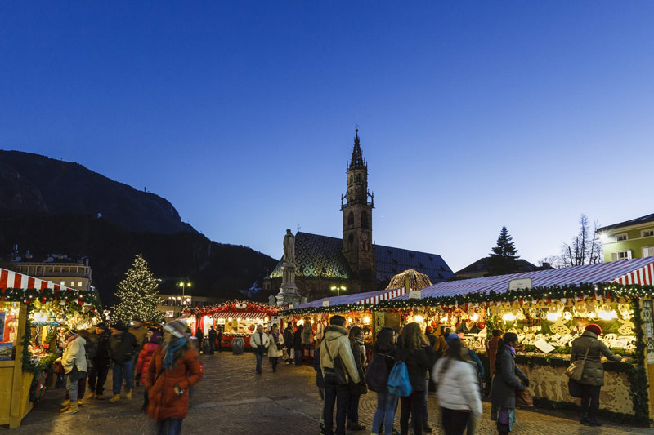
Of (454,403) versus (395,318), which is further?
(395,318)

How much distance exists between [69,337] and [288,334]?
37.4 ft

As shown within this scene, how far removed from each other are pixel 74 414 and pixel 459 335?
724cm

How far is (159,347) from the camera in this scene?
5172mm

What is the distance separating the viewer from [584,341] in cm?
804

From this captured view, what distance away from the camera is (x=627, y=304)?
33.1 ft

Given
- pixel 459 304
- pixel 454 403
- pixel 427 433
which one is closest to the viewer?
pixel 454 403

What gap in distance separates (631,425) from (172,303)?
77215 millimetres

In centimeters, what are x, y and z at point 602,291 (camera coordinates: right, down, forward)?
(483, 131, 902)

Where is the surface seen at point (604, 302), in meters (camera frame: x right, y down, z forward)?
(5.41, 1.66, 10.01)

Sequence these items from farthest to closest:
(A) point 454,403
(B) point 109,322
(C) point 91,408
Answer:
(B) point 109,322, (C) point 91,408, (A) point 454,403

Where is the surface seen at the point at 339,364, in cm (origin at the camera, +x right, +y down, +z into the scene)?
(16, 185, 645)

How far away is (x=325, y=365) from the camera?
6648 mm

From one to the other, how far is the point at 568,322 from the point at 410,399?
753 cm

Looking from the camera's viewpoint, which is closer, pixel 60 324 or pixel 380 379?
pixel 380 379

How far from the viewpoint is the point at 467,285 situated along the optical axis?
14953 millimetres

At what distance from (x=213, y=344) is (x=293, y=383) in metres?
13.9

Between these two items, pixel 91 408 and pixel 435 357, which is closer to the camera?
pixel 435 357

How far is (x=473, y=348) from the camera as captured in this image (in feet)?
43.7

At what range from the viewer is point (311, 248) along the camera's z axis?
7912 cm

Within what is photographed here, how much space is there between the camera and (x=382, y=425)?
21.4 feet

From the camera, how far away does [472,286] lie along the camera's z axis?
14.4 m

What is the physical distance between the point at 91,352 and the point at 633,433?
1004 cm
